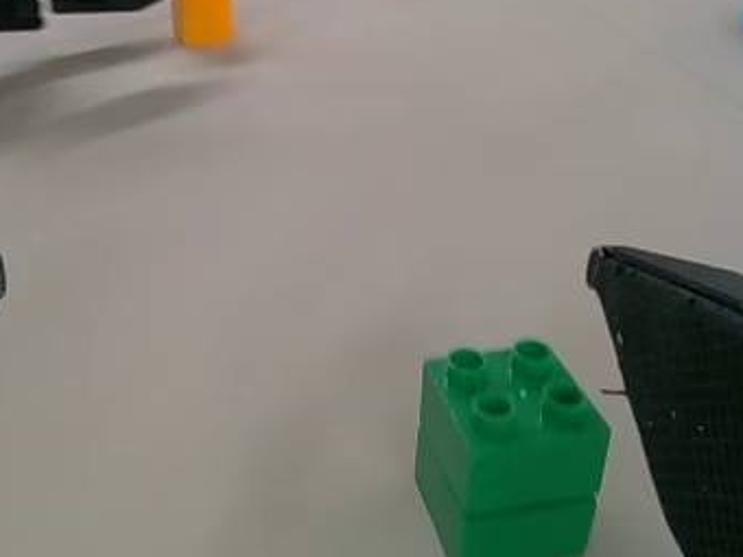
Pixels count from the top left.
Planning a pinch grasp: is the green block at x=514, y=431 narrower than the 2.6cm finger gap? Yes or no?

no

